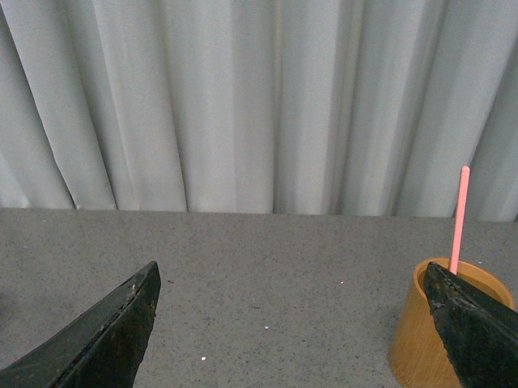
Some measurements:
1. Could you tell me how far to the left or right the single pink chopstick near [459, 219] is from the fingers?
0.188 meters right
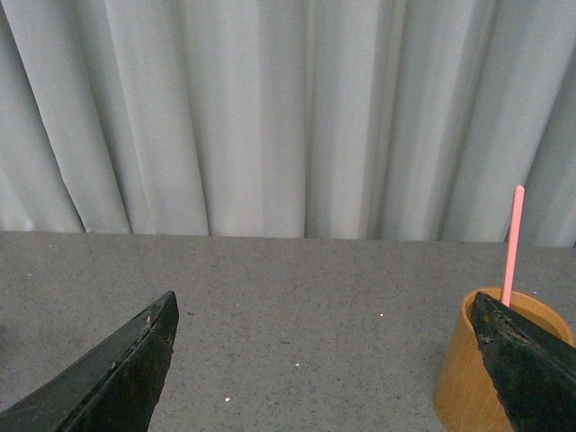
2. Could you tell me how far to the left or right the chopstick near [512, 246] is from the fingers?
0.189 meters right
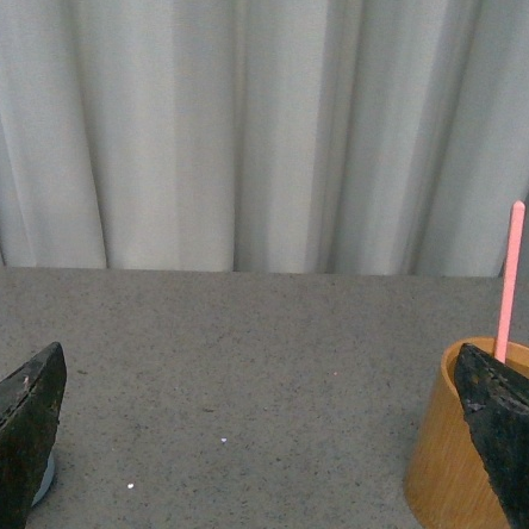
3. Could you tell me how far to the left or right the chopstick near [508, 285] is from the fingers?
0.189 meters right
